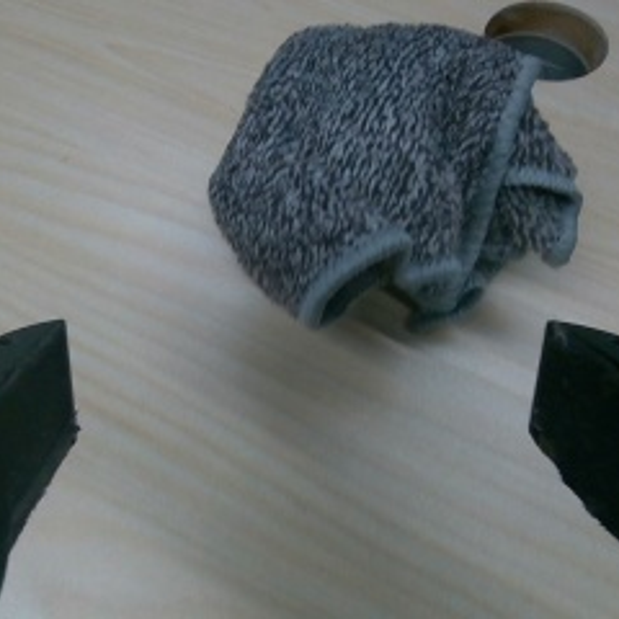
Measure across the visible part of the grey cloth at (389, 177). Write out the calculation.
Real size ≈ 9.5 cm
Endpoints: (212, 177), (573, 177)
Size in pixels = 573 − 212 = 361 px
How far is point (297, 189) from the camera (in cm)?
13.2
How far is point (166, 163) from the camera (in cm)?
22.1
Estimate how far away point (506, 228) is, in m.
0.15
